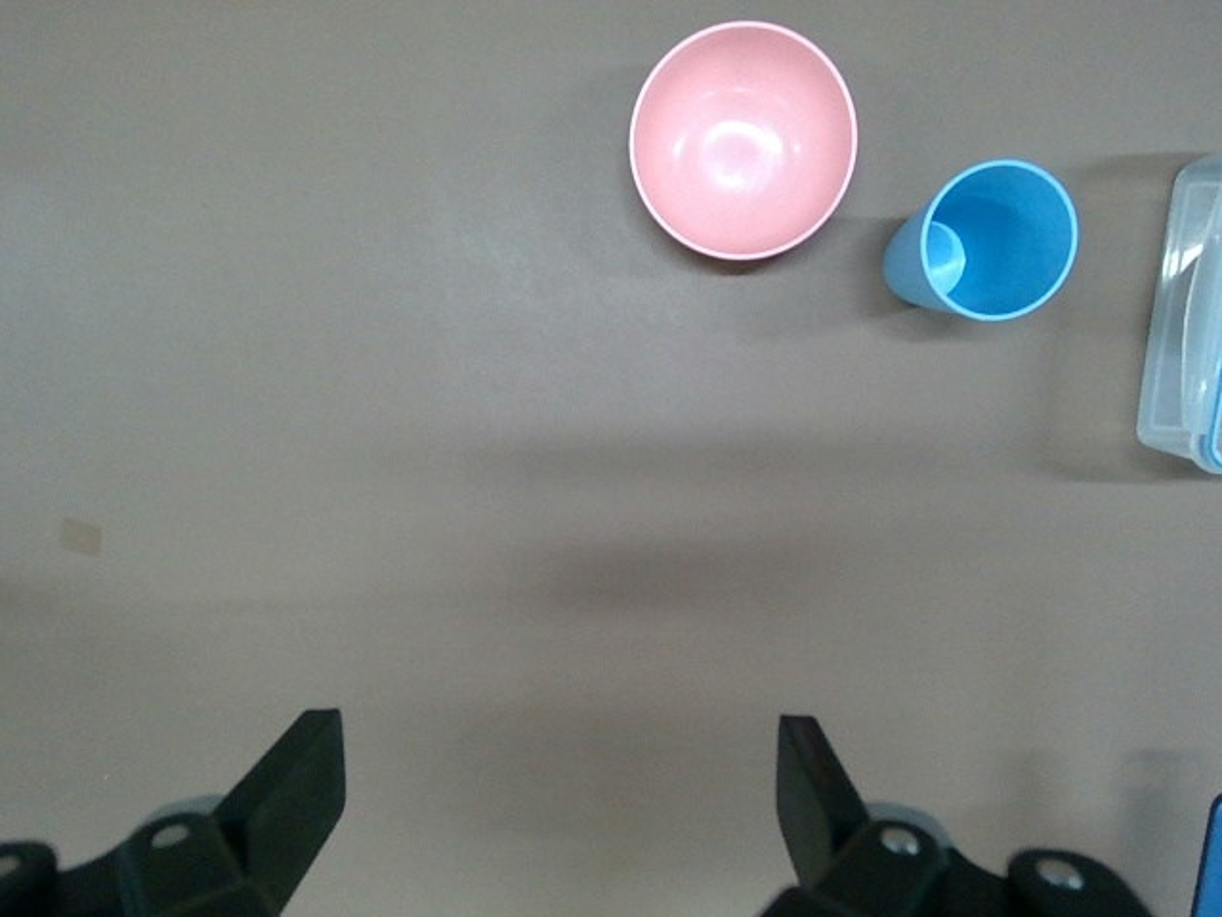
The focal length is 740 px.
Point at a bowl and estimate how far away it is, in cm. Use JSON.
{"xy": [745, 119], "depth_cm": 46.9}
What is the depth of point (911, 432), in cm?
51.4
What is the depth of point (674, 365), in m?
0.512
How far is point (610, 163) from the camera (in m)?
0.492
